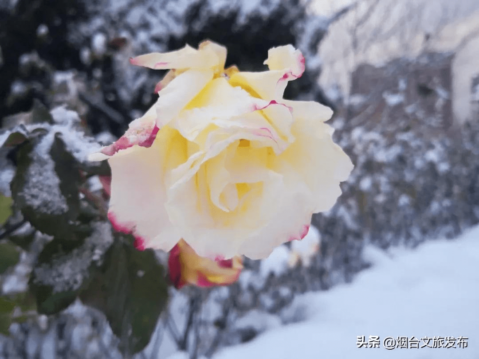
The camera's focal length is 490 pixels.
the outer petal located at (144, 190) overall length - 4.2cm.
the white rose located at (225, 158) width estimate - 8.1cm.
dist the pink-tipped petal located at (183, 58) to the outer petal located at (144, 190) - 5.0cm.
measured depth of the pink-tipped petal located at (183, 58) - 17.8cm.
